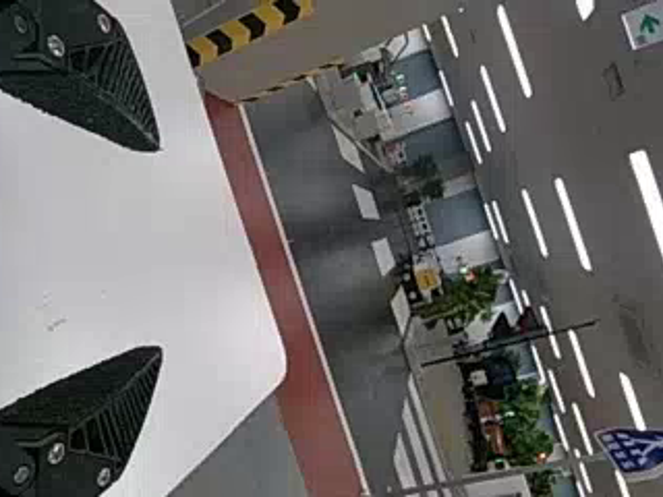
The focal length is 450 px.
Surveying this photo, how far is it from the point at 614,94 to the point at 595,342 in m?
4.712

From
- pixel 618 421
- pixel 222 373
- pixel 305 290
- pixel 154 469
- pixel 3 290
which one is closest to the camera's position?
pixel 3 290

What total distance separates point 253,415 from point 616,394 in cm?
670.9

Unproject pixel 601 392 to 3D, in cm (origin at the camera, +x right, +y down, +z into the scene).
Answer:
(454.3, 242.1, 751.0)

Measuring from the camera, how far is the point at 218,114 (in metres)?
2.787

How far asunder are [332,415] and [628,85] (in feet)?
10.856

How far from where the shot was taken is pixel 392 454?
4176mm

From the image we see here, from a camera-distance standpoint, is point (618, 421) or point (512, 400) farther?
point (512, 400)

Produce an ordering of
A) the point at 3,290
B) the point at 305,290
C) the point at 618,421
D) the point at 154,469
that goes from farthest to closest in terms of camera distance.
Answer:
the point at 618,421
the point at 305,290
the point at 154,469
the point at 3,290

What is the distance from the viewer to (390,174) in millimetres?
12101

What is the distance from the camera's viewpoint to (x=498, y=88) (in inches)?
306.61

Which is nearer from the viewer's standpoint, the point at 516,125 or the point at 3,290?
the point at 3,290

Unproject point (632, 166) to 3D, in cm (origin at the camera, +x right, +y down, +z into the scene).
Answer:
(253.6, -69.0, 375.1)

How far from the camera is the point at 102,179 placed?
0.369 m

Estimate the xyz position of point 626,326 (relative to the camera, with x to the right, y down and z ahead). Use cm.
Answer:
(347.6, 91.5, 526.0)

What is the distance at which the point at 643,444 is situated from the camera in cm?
258.4

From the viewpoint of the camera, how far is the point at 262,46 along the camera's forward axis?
2421 mm

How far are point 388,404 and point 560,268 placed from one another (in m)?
4.646

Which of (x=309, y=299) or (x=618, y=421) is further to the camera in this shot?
(x=618, y=421)

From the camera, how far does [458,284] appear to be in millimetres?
9288

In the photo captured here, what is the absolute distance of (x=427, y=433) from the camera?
6213 mm

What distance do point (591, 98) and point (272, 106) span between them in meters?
2.968

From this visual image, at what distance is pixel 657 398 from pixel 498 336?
199.9 centimetres
